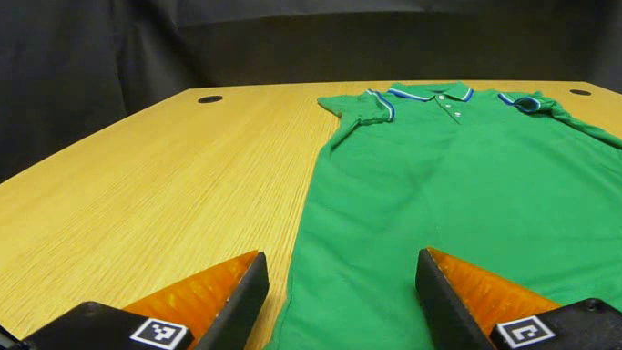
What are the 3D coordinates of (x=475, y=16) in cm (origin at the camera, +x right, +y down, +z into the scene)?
(37.5, -39.7, 49.3)

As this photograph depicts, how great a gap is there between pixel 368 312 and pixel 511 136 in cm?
30.5

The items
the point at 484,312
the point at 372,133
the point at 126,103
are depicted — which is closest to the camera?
the point at 484,312

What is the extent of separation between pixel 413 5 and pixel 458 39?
0.464 ft

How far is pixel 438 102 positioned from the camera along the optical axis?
44.7 cm

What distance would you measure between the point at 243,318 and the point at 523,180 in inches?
10.38

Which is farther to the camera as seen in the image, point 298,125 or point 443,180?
point 298,125

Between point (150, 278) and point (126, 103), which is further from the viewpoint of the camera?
point (126, 103)

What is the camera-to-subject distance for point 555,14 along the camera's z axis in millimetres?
424

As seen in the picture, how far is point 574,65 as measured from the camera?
19.25 inches

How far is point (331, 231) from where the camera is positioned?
0.710 feet

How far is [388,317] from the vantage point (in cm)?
14.1

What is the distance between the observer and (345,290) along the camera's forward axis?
16.4 cm

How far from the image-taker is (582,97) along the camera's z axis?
15.90 inches

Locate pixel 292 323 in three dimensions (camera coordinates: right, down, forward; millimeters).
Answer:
(-13, 96, 146)

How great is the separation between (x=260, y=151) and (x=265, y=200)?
0.107 metres

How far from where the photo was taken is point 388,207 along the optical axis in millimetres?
236

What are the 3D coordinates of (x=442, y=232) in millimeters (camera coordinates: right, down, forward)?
(94, 52, 198)

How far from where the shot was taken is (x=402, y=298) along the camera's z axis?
6.01 inches

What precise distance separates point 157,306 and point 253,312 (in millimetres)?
48

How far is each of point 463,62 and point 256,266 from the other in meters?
0.678

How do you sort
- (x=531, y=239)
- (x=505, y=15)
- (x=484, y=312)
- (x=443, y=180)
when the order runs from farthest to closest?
(x=505, y=15)
(x=443, y=180)
(x=531, y=239)
(x=484, y=312)

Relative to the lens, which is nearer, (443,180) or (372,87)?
(443,180)
